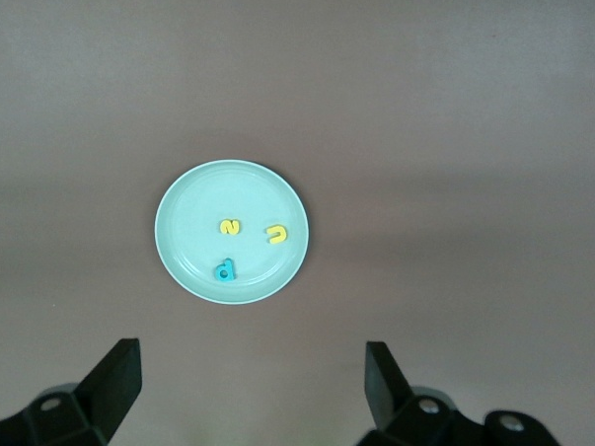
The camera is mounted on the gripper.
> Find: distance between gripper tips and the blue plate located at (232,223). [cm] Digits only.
35.1
